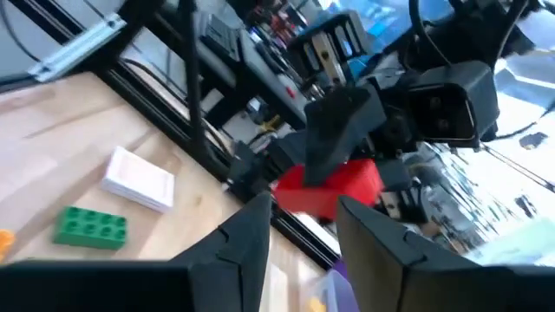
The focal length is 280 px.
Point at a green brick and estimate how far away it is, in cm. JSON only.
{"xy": [88, 228], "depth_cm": 27.8}
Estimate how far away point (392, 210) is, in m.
0.255
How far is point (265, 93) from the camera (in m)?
0.930
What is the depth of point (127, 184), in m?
0.359
